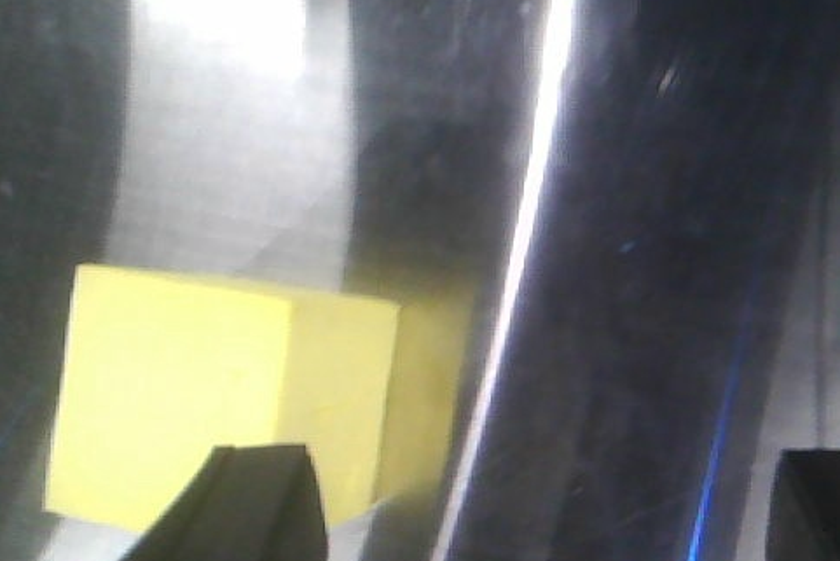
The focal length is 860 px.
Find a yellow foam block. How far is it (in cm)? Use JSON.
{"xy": [182, 364], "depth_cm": 19.2}
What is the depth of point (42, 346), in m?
0.28
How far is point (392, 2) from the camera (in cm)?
25.4
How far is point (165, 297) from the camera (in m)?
0.19
